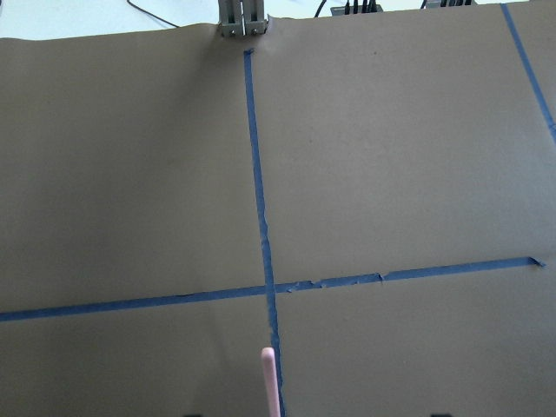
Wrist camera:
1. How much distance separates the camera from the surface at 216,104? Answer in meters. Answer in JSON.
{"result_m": 0.549}
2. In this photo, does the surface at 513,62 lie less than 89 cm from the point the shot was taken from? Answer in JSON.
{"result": true}
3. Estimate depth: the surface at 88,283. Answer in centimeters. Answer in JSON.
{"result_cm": 45.6}
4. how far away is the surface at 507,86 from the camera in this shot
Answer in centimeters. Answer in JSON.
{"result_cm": 56.0}
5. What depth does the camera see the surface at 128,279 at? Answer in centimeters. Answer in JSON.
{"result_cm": 45.7}
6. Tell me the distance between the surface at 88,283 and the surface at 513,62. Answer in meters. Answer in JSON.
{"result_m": 0.639}
